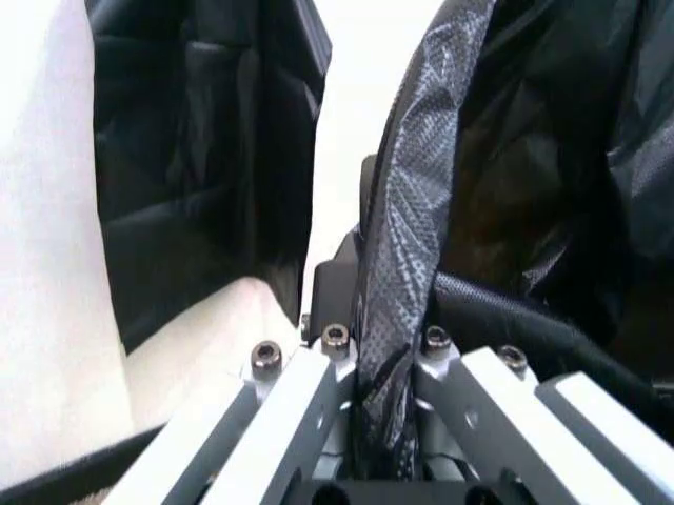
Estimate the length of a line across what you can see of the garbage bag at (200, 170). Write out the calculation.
Physical size ~ 20.9 cm
Endpoints: (96, 176), (311, 165)
Size in the image = sqrt((311 - 96)**2 + (176 - 165)**2) = 215 px
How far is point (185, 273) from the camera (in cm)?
41.5
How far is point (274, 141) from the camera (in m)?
0.422
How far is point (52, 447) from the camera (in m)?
0.427
